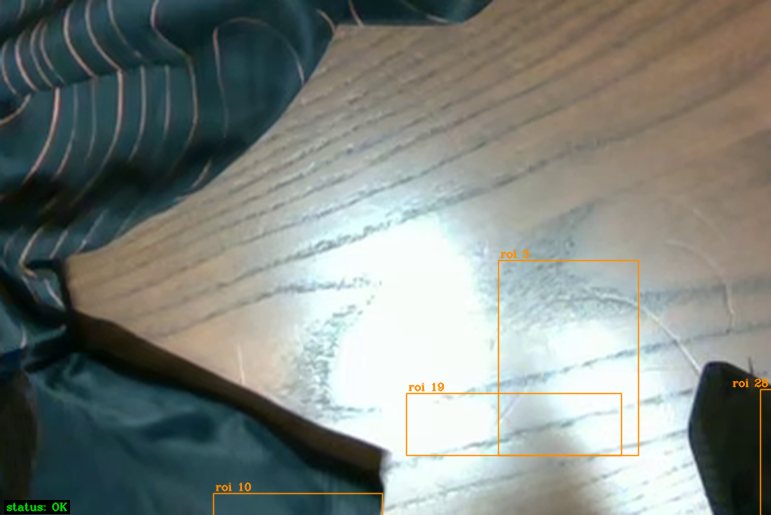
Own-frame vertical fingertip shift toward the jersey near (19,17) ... up
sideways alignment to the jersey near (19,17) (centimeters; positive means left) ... 10.9
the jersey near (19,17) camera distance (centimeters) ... 21.1
